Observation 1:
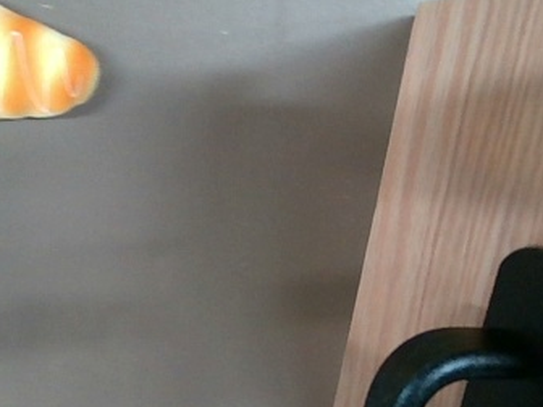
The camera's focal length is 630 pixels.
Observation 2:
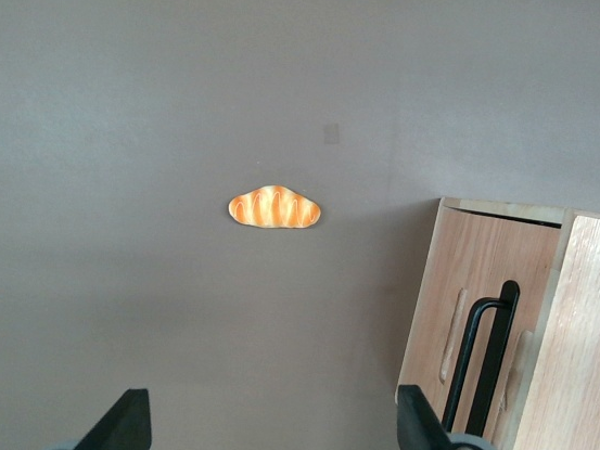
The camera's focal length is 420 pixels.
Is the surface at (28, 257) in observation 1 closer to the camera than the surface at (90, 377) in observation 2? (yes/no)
Yes.
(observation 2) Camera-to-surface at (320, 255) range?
0.655 metres.
